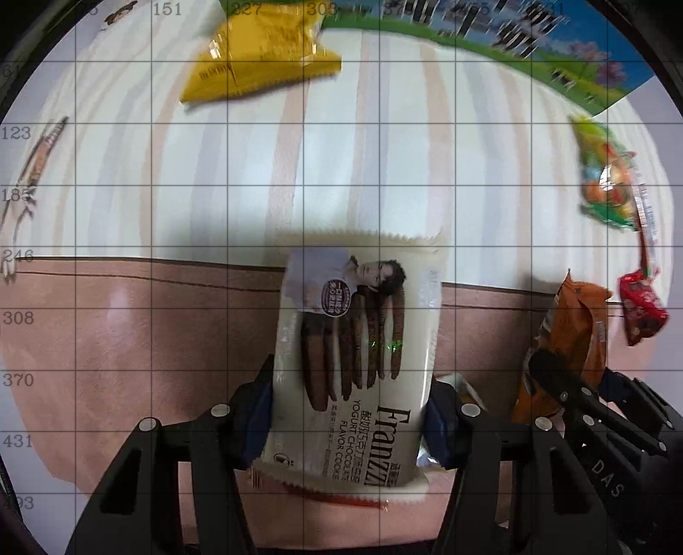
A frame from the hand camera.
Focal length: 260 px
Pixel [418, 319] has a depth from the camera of 8.1cm.
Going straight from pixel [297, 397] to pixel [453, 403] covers 5.5cm.
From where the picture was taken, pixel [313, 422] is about 8.3cm away.
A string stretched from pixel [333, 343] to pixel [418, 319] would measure 2.8cm.
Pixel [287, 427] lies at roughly 8.4cm from the camera.
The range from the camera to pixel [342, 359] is 8.4cm.
